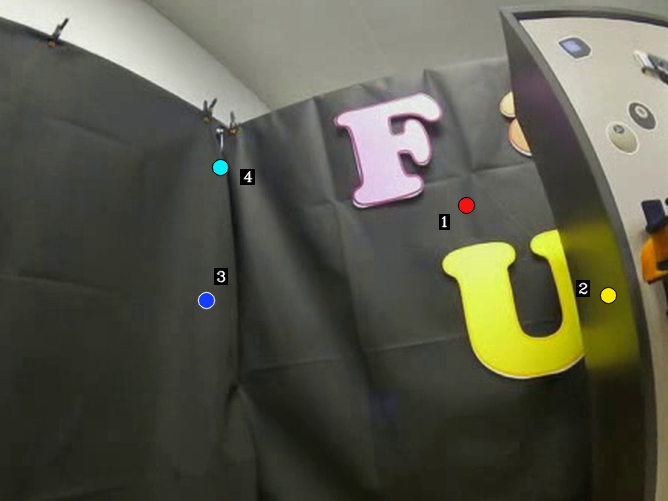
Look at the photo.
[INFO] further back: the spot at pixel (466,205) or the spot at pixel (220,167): The spot at pixel (220,167).
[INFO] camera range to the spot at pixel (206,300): 1.27 m.
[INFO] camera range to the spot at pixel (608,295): 0.56 m.
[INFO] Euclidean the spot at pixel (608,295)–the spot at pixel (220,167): 1.35 m.
